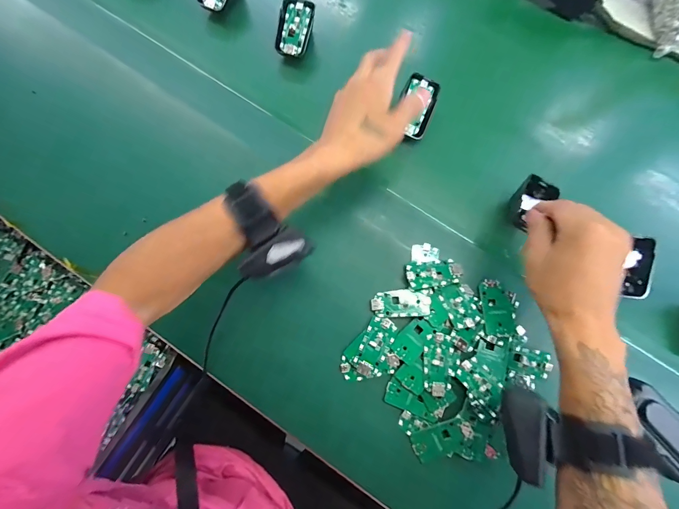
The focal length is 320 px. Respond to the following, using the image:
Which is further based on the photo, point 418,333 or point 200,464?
point 200,464

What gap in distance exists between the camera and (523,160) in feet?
2.155

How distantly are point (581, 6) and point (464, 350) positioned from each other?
503 millimetres

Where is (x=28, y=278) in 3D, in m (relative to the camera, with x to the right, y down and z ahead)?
(-0.479, 0.037, 0.493)

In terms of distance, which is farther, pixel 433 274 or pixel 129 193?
pixel 129 193

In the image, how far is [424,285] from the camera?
0.363 metres

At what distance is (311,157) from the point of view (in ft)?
0.945

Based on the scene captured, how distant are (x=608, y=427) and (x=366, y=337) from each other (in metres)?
0.211

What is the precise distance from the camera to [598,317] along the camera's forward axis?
0.865ft

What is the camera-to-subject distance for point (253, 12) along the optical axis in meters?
0.471

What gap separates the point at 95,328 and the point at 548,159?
0.759m

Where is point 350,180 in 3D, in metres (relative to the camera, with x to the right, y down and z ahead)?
(0.015, -0.097, 0.421)

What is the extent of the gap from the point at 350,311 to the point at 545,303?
0.234 metres

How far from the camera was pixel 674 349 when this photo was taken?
0.378 m

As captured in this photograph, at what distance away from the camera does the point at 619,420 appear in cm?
23.6

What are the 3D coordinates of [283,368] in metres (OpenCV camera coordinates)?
(-0.073, 0.149, 0.414)

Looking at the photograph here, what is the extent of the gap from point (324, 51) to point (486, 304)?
17.12 inches

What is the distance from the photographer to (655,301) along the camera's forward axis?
0.418 m

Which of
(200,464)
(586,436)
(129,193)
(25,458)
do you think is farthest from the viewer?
(129,193)

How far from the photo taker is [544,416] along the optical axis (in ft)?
0.850

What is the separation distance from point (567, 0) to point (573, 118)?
8.14 inches

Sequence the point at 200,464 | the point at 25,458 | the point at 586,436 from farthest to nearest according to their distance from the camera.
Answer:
1. the point at 200,464
2. the point at 586,436
3. the point at 25,458
